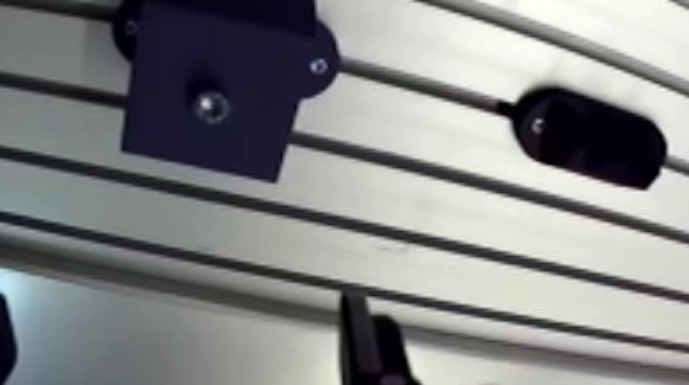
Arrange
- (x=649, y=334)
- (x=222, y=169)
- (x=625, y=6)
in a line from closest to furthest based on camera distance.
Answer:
(x=222, y=169) < (x=625, y=6) < (x=649, y=334)

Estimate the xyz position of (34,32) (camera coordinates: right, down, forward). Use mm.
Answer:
(-165, -89, 334)

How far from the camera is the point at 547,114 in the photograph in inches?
14.51

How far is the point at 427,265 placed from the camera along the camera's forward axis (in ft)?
1.436

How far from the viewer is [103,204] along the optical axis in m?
0.399

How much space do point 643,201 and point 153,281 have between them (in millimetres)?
327

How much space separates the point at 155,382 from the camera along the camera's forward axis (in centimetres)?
47.7

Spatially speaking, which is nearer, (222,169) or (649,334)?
(222,169)

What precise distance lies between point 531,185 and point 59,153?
284 millimetres

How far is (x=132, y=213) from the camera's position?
1.323 feet

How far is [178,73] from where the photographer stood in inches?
11.06

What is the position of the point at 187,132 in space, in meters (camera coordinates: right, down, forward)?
(-0.069, -0.027, 0.297)

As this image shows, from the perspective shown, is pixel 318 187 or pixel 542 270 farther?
pixel 542 270

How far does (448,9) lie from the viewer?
343mm

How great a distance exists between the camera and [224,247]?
0.421 meters

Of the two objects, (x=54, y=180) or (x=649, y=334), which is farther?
(x=649, y=334)

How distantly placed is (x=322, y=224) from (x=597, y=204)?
0.584 feet

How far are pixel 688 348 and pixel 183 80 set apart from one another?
0.462 meters

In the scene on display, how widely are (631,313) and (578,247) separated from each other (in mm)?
91

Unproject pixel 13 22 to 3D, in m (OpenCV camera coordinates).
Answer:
(-0.177, -0.095, 0.329)

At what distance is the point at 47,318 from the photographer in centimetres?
43.3

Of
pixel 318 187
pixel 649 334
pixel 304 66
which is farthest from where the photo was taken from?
pixel 649 334

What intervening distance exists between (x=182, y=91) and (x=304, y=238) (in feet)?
0.526
